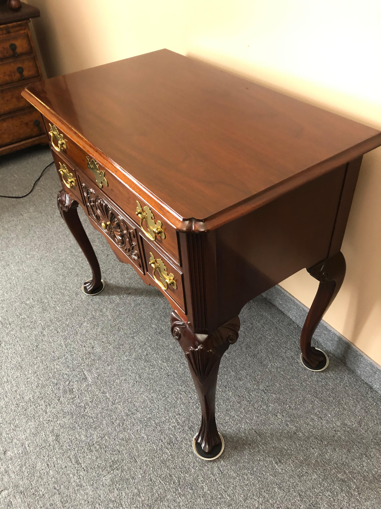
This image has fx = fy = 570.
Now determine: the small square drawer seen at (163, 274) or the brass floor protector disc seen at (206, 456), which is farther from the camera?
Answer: The brass floor protector disc.
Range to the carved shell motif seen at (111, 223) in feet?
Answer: Around 4.7 ft.
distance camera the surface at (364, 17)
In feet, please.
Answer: Around 4.0 ft.
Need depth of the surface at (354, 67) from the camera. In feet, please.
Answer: Around 4.2 ft.
